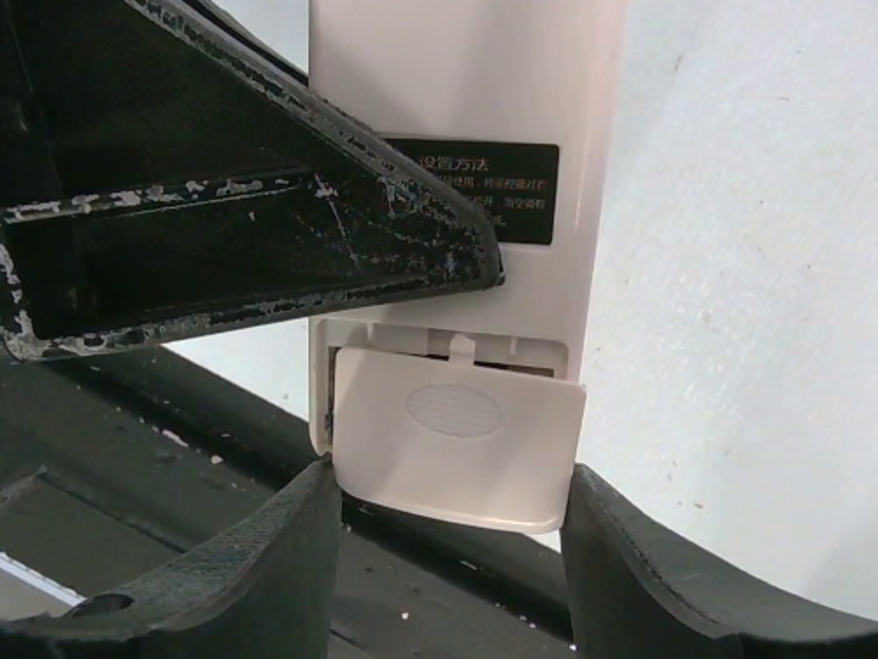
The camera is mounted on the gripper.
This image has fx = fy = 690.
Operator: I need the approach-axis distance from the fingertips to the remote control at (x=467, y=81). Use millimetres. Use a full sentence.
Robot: Along the tool axis, the remote control at (x=467, y=81) sits beyond the tool tip by 33 millimetres.
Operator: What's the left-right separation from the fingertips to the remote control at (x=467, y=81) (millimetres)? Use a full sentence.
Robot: Relative to the jaws, the side-to-side position of the remote control at (x=467, y=81) is 3 millimetres right.
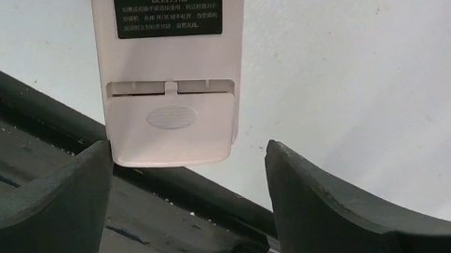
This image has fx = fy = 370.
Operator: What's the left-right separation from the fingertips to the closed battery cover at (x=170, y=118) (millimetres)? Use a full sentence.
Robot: Relative to the jaws, the side-to-side position of the closed battery cover at (x=170, y=118) is 7 millimetres left.
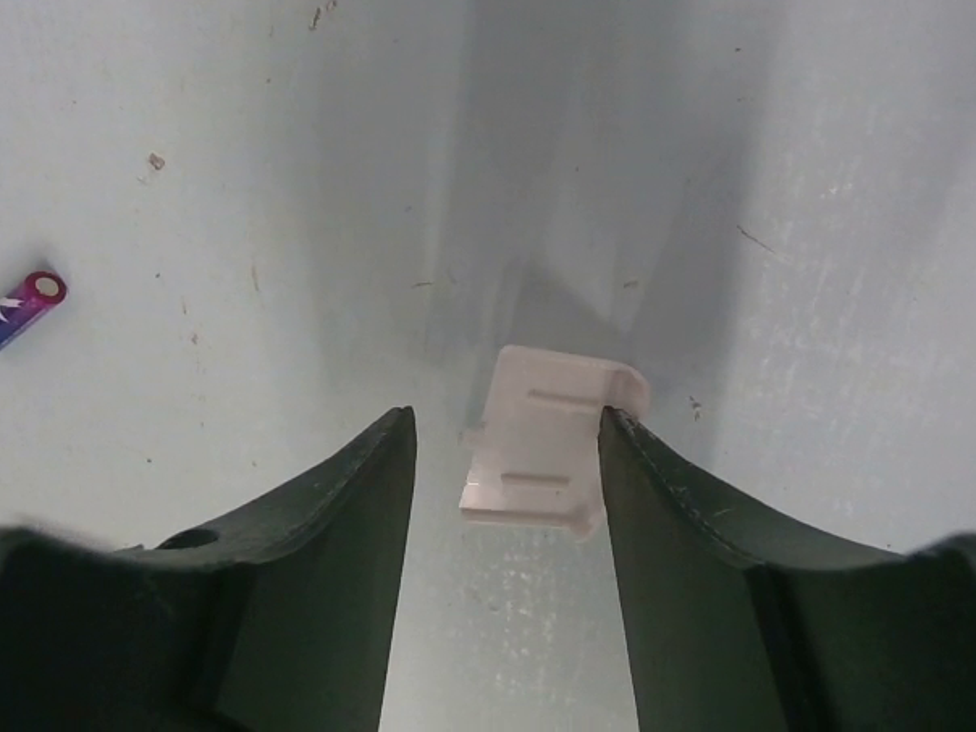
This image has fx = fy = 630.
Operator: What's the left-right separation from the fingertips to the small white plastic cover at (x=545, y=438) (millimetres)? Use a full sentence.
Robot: Relative to the jaws, the side-to-side position of the small white plastic cover at (x=545, y=438) is 10 millimetres right.
